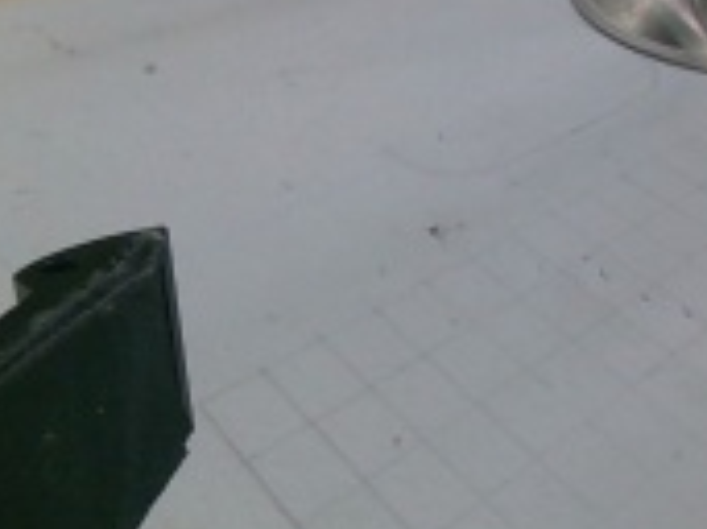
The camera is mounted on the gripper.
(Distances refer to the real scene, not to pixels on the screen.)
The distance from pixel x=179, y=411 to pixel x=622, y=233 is twenty-five centimetres.
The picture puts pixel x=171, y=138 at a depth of thirty-six centimetres.
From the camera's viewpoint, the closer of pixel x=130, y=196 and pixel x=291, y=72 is pixel x=130, y=196.
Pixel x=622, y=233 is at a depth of thirty-one centimetres.
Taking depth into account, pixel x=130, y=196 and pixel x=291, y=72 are ten centimetres apart.
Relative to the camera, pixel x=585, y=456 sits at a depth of twenty-four centimetres.
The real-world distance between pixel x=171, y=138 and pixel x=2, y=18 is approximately thirteen centimetres.
